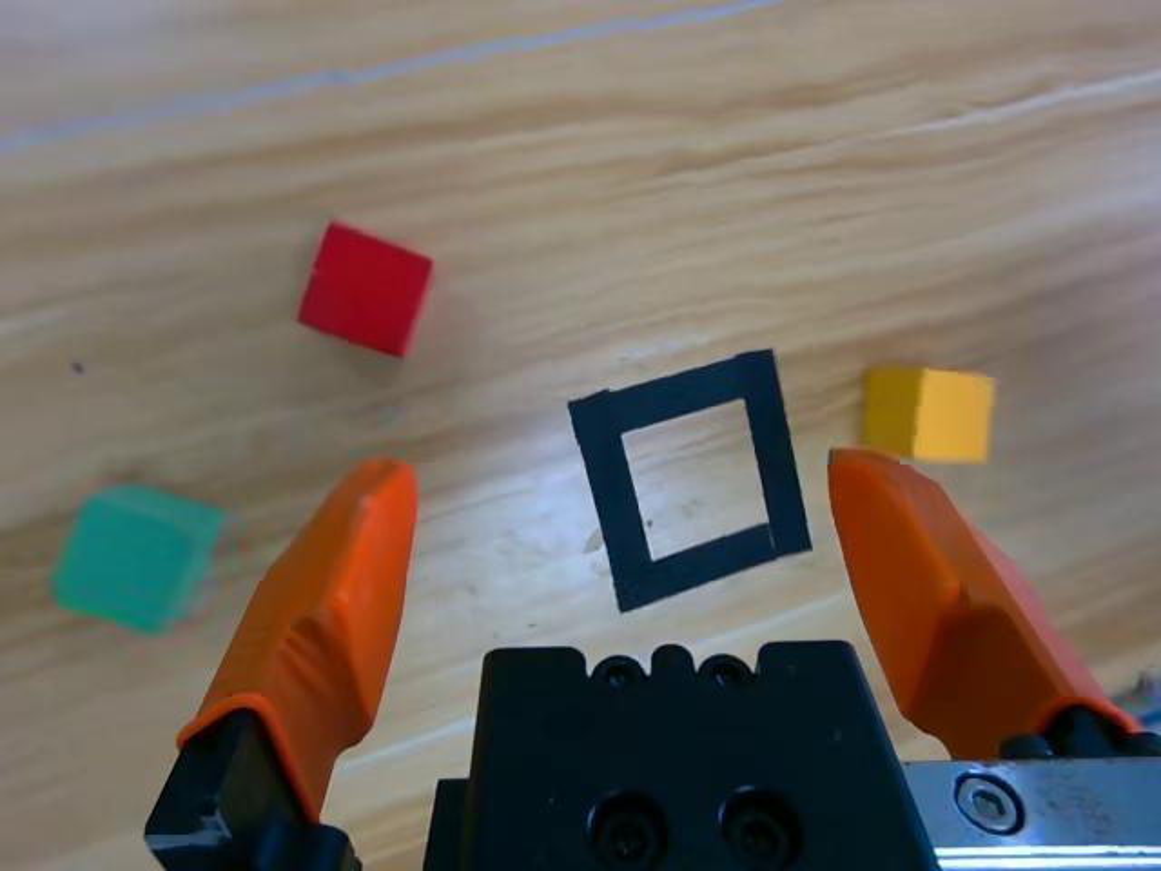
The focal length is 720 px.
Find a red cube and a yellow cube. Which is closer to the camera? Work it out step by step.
Red cube: at (365, 287), depth: about 26.2 cm
Yellow cube: at (927, 412), depth: about 31.7 cm
Comparison: 26.2 < 31.7
Closer: red cube
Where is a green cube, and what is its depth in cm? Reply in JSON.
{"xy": [136, 557], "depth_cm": 25.6}
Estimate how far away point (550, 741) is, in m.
0.070
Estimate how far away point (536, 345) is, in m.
0.318
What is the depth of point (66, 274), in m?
0.278
